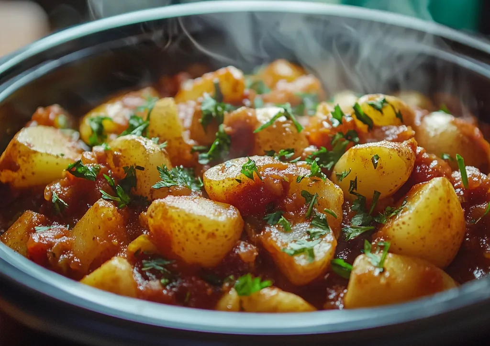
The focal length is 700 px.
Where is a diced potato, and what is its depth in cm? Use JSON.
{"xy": [393, 282], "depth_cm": 24.8}
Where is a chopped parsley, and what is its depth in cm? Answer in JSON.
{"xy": [213, 107], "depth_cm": 33.6}
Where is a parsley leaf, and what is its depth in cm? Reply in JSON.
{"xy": [178, 178], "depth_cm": 29.7}
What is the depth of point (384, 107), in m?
0.323
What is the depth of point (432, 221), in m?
0.266
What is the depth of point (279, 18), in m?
0.404
